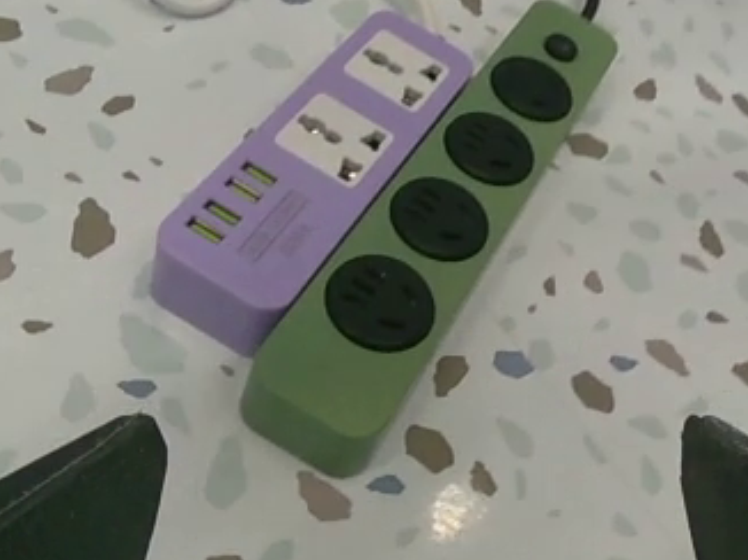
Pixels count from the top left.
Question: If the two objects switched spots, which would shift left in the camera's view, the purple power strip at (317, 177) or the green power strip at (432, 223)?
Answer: the green power strip

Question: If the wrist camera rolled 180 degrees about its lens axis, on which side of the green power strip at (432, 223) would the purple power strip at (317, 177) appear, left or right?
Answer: right

